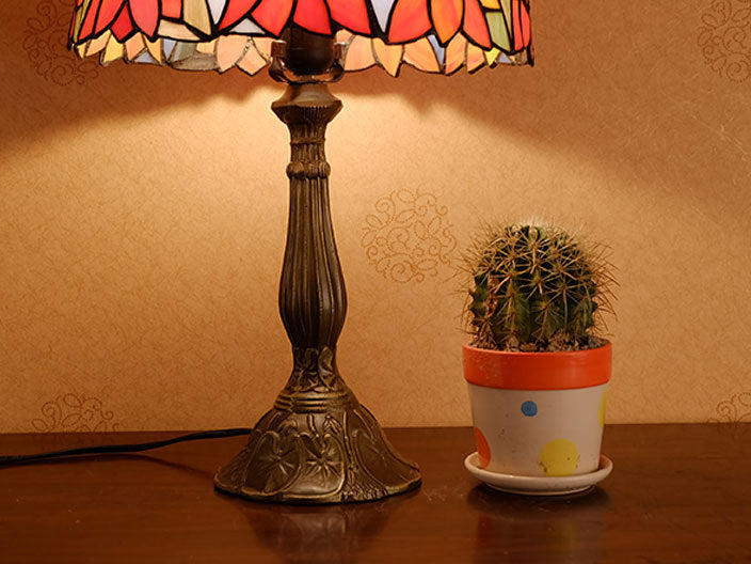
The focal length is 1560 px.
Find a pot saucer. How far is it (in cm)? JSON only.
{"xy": [539, 481], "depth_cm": 102.7}
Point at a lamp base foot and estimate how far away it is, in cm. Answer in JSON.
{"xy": [317, 458], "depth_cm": 101.9}
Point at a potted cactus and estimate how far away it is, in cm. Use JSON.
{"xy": [538, 358], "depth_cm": 102.5}
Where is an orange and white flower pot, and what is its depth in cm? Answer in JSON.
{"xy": [538, 409], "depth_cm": 102.7}
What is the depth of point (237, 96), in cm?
124.0
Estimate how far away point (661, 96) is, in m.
1.256
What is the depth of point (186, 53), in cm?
114.8
